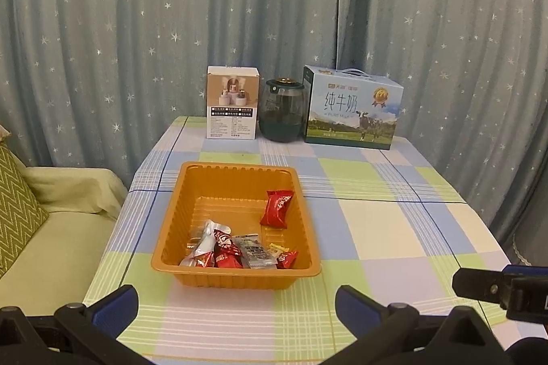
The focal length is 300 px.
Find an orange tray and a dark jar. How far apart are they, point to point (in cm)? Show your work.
Orange tray: at (180, 201), depth: about 48.6 cm
Dark jar: at (283, 110), depth: about 75.6 cm
Difference across the image: about 33.0 cm
Depth difference = 75.6 - 48.6 = 27.0 cm
Straight-line distance = sqrt(difference across the image^2 + depth difference^2) = sqrt(33.0^2 + 27.0^2) = 42.6 cm
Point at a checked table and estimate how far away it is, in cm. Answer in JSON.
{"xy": [386, 234], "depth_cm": 52.2}
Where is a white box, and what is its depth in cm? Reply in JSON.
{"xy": [232, 108], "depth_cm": 75.4}
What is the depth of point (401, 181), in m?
0.673
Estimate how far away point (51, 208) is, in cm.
103.5
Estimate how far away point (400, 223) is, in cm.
54.8
